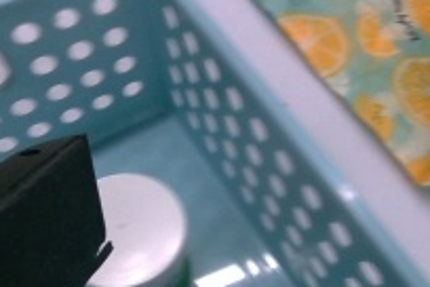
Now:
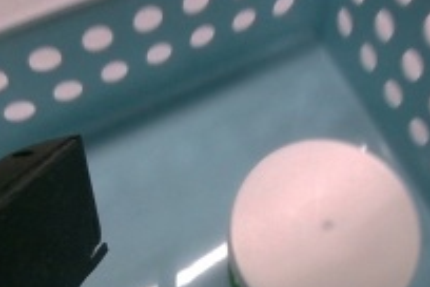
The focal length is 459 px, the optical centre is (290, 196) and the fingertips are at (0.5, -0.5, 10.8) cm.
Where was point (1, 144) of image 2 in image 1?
out of view
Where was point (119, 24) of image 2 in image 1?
[1, 112]
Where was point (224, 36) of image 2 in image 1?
[90, 114]
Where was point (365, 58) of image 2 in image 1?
[191, 121]
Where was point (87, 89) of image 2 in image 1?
out of view
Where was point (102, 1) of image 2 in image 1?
out of view
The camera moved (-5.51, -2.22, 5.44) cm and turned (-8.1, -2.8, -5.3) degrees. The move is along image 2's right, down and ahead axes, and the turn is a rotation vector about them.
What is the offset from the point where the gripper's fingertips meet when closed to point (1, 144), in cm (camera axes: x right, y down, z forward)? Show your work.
Match in image 1: out of view, so can't triangulate
Estimated depth ≈ 14.1 cm
Right of the camera = (x - centre x) · depth / focal length = (1 - 290) · 14.1 / 459 = -8.9 cm
Down from the camera = (y - centre y) · depth / focal length = (144 - 196) · 14.1 / 459 = -1.6 cm
Offset = (right, down, depth) - fingertips = (-8.9, -1.6, 14.1) - (0.5, -0.5, 10.8) = (-9.4, -1.1, 3.3) cm
If I closed now, would that point be between the fingertips? no
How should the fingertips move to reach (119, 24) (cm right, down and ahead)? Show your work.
Match in image 1: (1, 112)
Lens distortion: small
Without the rotation = (1, 112) rotated by (8.1, 2.8, 5.3) degrees = (33, 20)
Parallax in x = 33 - 119 = -86 px
Pixels from centre = 33 - 290 = -257 px
Depth = (focal length · move right - pixels from centre · move ahead) / parallax = (459 · (-5.51) - (-257) · 5.44) / (-86) = (-2529.09 - (-1398.08)) / (-86) = -1131.01 / (-86) = 13.2 cm
Right of the camera = (x - centre x) · depth / focal length = (119 - 290) · 13.2 / 459 = -4.9 cm
Down from the camera = (y - centre y) · depth / focal length = (24 - 196) · 13.2 / 459 = -4.9 cm
Offset = (right, down, depth) - fingertips = (-4.9, -4.9, 13.2) - (0.5, -0.5, 10.8) = (-5.4, -4.4, 2.4) cm
If I closed now, would that point be between the fingertips? no
